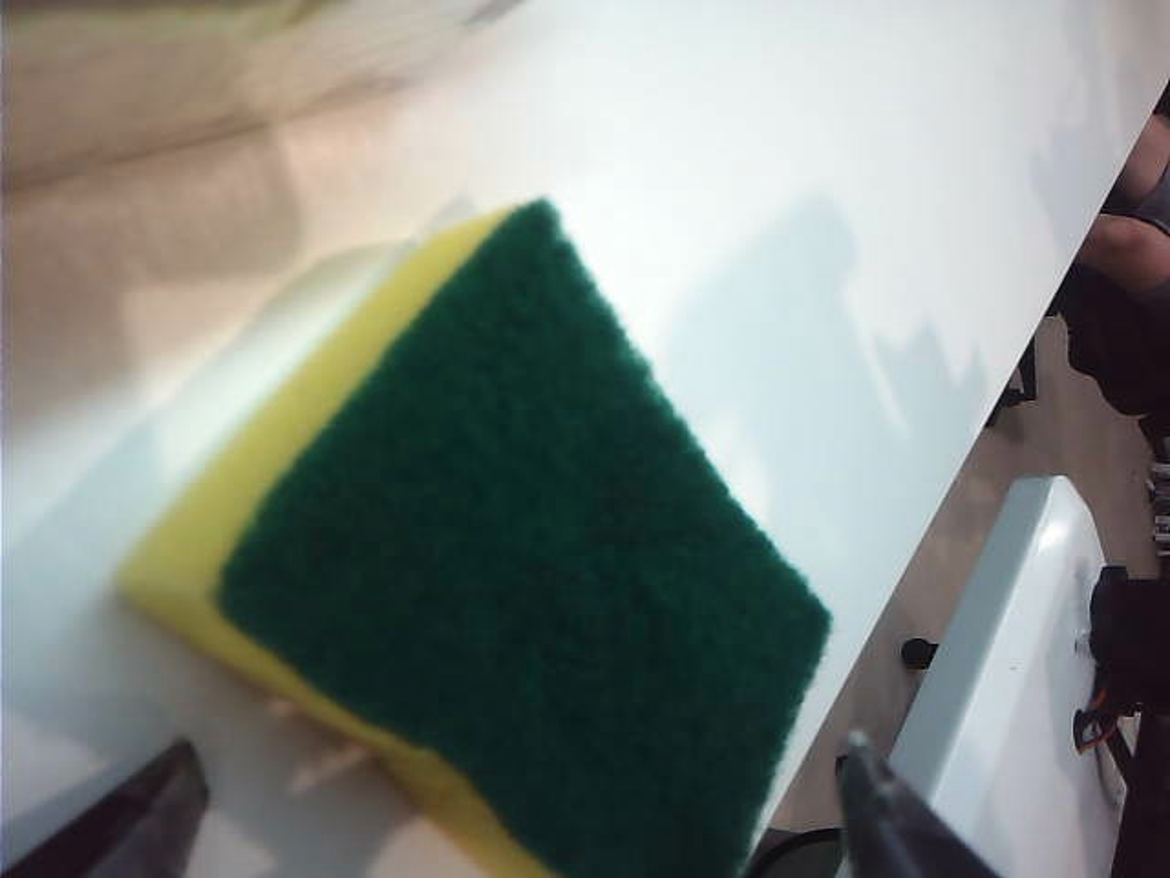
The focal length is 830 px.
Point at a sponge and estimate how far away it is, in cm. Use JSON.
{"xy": [468, 544], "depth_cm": 10.2}
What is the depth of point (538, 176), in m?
0.155
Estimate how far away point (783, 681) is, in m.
0.148
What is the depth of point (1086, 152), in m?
0.464
